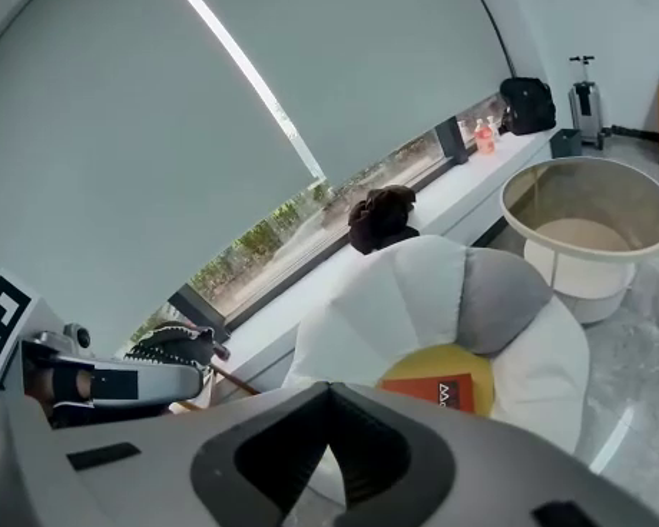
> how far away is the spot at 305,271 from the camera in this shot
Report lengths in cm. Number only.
110.8
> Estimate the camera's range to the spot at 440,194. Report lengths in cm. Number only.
101.0
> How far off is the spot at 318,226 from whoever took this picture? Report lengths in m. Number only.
1.175
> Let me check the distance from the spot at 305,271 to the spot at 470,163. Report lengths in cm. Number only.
113.0
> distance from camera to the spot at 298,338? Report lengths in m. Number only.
0.756
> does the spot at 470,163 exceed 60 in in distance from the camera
Nope.
